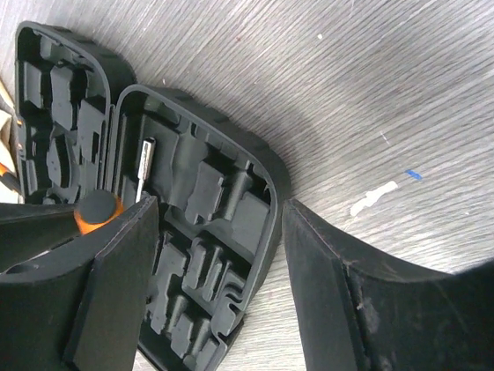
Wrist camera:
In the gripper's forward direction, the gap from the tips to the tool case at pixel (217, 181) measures 5.1 centimeters.
